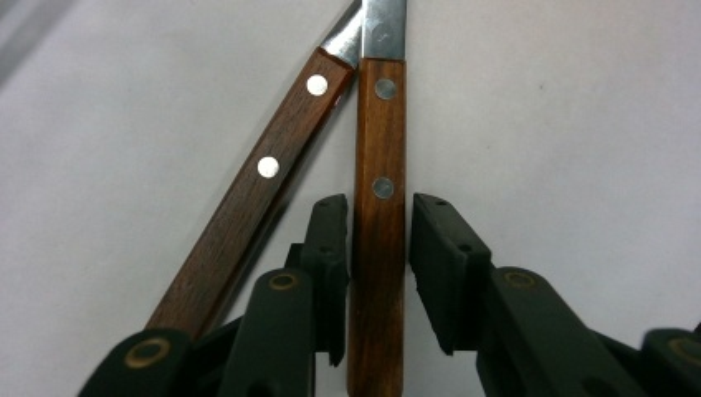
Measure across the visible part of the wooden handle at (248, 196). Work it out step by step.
Real size ≈ 1.4 cm
Edges: (231, 186), (274, 212)
Size in the image = √((274 - 231)² + (212 - 186)²) = 50 px
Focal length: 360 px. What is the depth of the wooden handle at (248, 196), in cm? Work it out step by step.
Depth = focal length · real size / size in the image = 360 · 1.4 / 50 = 10.1 cm
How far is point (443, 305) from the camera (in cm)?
7.2
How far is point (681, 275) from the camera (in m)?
0.115
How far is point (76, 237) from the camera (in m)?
0.106
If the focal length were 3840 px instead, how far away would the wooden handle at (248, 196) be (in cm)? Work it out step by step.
Depth = focal length · real size / size in the image = 3840 · 1.4 / 50 = 107.5 cm
